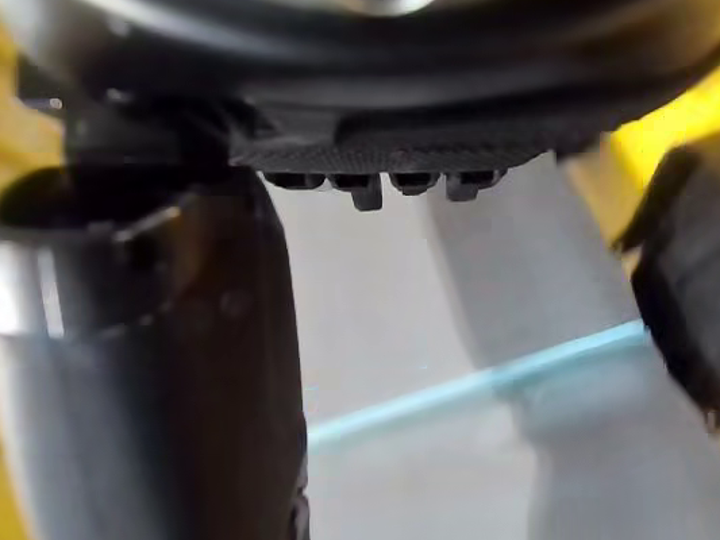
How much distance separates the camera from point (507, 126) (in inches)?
2.46

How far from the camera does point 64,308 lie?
39 millimetres

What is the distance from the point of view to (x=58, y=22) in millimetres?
47

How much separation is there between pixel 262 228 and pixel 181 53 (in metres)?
0.023

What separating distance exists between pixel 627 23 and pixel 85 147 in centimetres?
7.0

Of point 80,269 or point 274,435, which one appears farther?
point 274,435

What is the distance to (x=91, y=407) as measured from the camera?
4.2cm

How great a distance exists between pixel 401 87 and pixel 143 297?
41 millimetres

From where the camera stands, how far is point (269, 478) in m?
0.059

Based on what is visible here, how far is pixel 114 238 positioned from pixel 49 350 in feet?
0.042

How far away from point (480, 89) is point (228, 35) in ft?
0.106

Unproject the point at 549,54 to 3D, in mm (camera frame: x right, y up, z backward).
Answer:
(24, 27, -52)

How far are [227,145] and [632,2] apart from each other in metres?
0.056

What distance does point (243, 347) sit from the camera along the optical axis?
0.053m

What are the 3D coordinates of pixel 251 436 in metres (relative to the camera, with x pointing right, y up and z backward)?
(-0.014, -0.022, -0.055)

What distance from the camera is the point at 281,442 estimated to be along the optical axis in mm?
61

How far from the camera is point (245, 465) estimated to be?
53 mm

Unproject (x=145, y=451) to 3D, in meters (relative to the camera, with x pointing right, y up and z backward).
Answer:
(-0.023, -0.020, -0.044)

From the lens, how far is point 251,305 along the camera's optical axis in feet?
0.176
